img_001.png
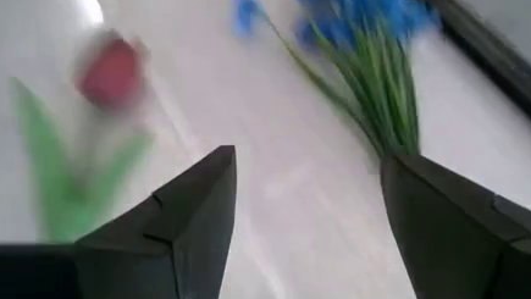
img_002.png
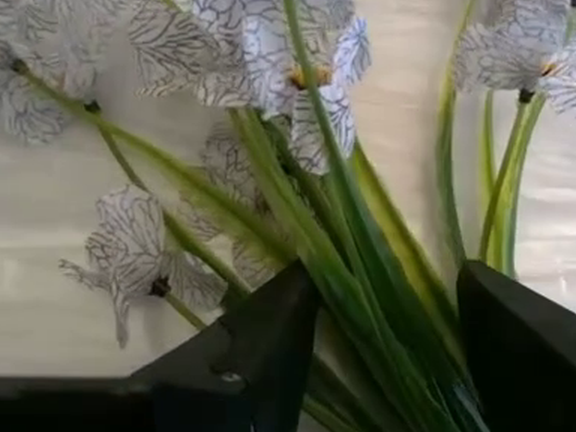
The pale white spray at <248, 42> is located 5.8 centimeters from the end effector's fingertips.
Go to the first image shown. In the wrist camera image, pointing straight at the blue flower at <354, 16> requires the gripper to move up.
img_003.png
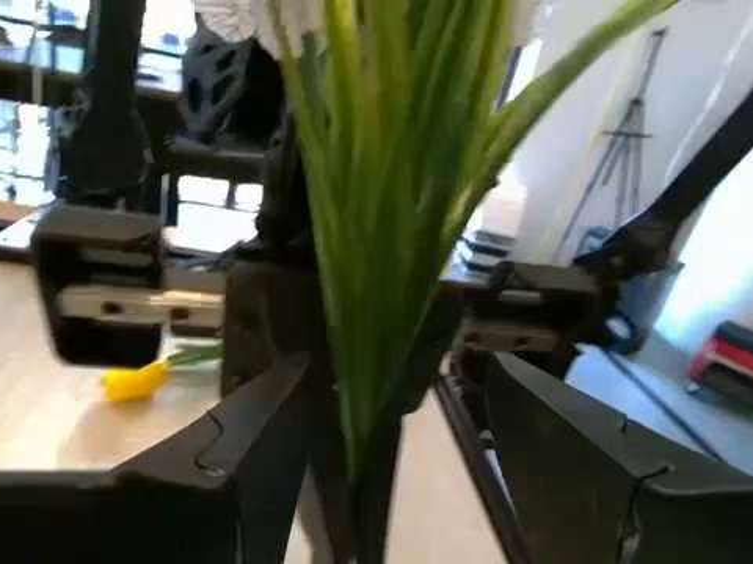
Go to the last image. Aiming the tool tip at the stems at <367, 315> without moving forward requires 0.7 centimeters left and 0.9 centimeters up.
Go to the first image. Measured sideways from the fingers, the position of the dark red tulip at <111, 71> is 10.4 centimeters left.
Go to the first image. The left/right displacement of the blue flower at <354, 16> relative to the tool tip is 5.2 centimeters right.
